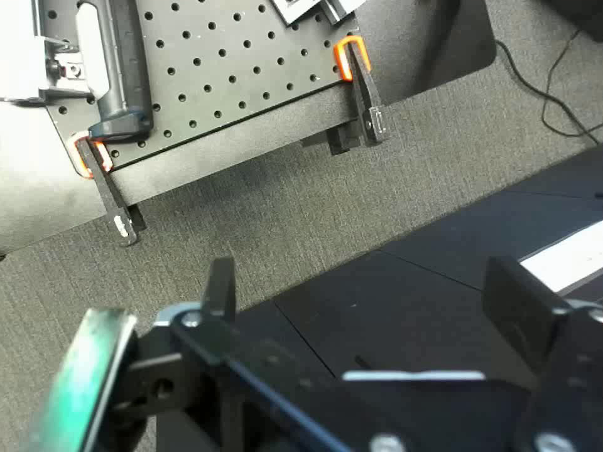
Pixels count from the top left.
distance from camera to the surface at x=98, y=235? Answer: The surface at x=98, y=235 has a depth from the camera of 114.5 cm.
From the camera, how far is the surface at x=317, y=230? Answer: Relative to the camera, the surface at x=317, y=230 sits at a depth of 132.7 cm.
As seen in the photo, which lies farther from the camera: the surface at x=201, y=174 or the surface at x=83, y=275? Answer: Seen from the camera, of the surface at x=201, y=174 and the surface at x=83, y=275 the further one is the surface at x=83, y=275.
Camera-to-surface at x=532, y=355 range? Answer: The z-distance from the camera to the surface at x=532, y=355 is 13.5 cm.
Say whether the surface at x=14, y=326 is located less than 60 cm from the camera that shot this. Answer: Nope
From the camera, how far is the surface at x=347, y=312? Answer: The scene depth at the surface at x=347, y=312 is 99.9 cm.
